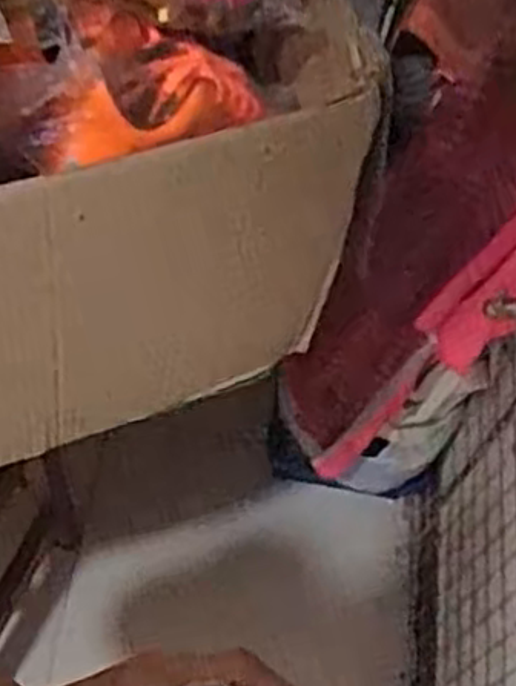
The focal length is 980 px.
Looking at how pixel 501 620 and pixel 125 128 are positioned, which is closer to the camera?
pixel 125 128

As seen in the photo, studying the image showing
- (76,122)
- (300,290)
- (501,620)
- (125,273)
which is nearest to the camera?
(76,122)

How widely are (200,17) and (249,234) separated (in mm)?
150

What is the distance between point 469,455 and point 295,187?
954 mm

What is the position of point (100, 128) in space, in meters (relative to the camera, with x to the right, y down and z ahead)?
(-0.096, -0.128, 0.607)

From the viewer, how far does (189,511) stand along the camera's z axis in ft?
5.729

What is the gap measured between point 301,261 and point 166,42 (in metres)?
0.174

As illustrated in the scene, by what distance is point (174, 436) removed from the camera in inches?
66.66

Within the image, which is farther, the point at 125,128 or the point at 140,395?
the point at 140,395

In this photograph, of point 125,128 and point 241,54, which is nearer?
point 125,128

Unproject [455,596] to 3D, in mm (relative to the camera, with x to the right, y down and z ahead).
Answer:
(297, 383, 1492)

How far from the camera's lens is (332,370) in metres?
1.514

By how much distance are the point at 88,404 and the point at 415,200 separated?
26.36 inches

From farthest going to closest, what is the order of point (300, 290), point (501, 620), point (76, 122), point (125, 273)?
point (501, 620), point (300, 290), point (125, 273), point (76, 122)

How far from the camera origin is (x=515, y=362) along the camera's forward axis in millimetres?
1385

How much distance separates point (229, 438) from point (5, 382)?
40.86 inches

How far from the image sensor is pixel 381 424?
4.754 feet

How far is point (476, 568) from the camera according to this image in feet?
4.577

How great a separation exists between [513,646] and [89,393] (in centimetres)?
77.1

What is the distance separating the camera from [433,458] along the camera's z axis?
162.0 cm

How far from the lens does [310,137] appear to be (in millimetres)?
669

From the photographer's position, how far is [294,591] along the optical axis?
1735 millimetres

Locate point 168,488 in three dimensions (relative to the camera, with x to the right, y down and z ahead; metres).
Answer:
(-0.159, 0.260, 1.734)
